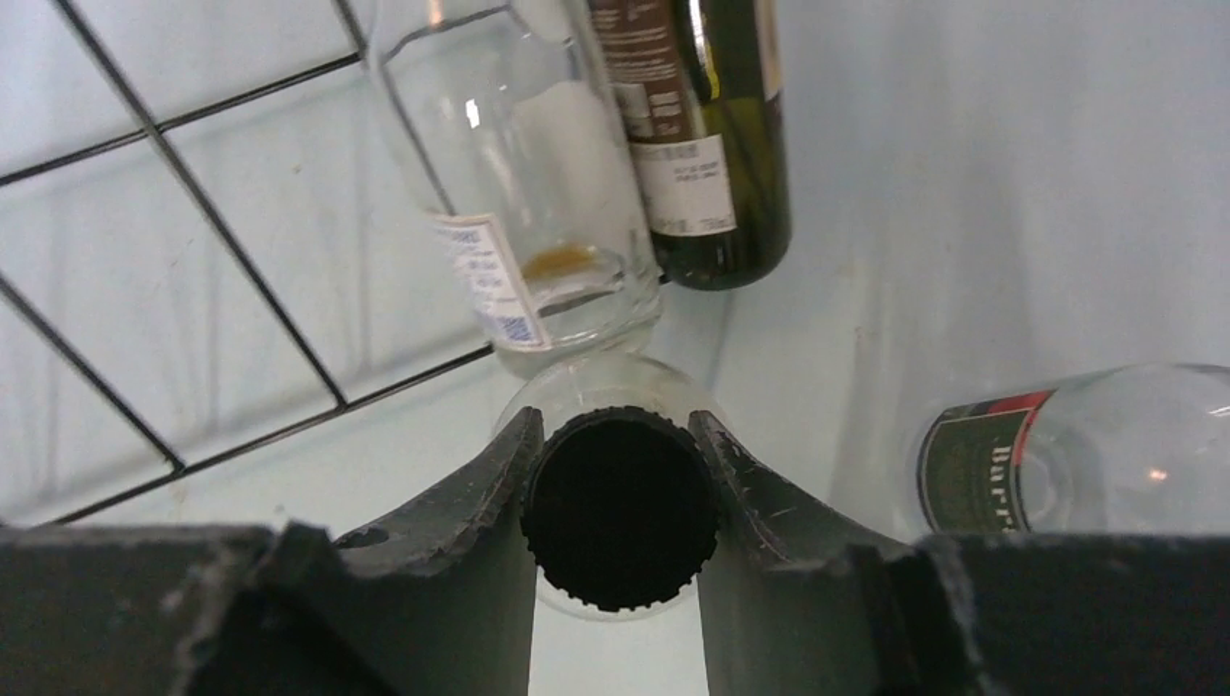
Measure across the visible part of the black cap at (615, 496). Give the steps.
Actual span ≈ 3.3 cm
Endpoints: (600, 411), (635, 607)
Apparent span = √((635 − 600)² + (607 − 411)²) = 199 px
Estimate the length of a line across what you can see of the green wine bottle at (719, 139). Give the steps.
Actual span ≈ 6.7 cm
Endpoints: (632, 147), (782, 134)
Apparent span = √((782 − 632)² + (147 − 134)²) = 151 px
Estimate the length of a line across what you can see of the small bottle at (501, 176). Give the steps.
Actual span ≈ 9.0 cm
Endpoints: (416, 200), (625, 142)
Apparent span = √((625 − 416)² + (200 − 142)²) = 217 px
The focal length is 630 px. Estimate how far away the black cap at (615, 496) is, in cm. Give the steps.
Depth = focal length × actual span / apparent span = 630 × 3.3 / 199 = 10.4 cm
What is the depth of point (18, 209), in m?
0.353
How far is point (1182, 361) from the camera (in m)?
0.356
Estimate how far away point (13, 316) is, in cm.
34.2
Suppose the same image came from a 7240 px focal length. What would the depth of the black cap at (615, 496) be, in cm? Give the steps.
Depth = focal length × actual span / apparent span = 7240 × 3.3 / 199 = 120.1 cm
